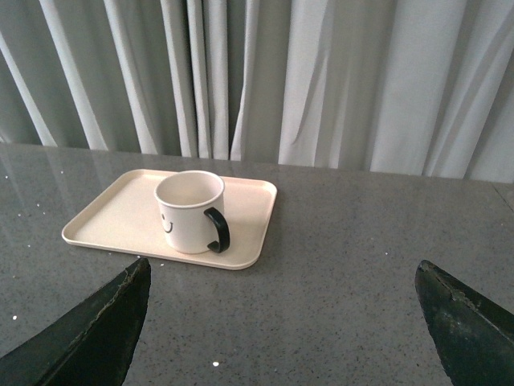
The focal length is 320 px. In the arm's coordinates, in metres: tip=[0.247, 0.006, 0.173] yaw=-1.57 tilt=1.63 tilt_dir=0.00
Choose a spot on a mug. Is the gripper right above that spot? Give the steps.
Mug: pixel (189, 196)
Where the gripper would land: below the picture
Gap right in the picture: about -0.112 m
Gap up in the picture: about 0.349 m
Picture right, in the arm's axes = (cos(yaw), sin(yaw)) = (cos(-1.57), sin(-1.57)) = (0.001, -1.000)
Picture up, in the arm's axes = (-sin(yaw), cos(yaw)) = (1.000, 0.001)
Move = gap right * picture right + gap up * picture up = -0.112 * (0.001, -1.000) + 0.349 * (1.000, 0.001) = (0.349, 0.112) m
New position = tip + move = (0.247, 0.006) + (0.349, 0.112) = (0.596, 0.118) m
Distance to move = sqrt(0.349^2 + 0.112^2) = 0.367 m
Lined up (within 0.02 m)? 0.367 >= 0.02, so no
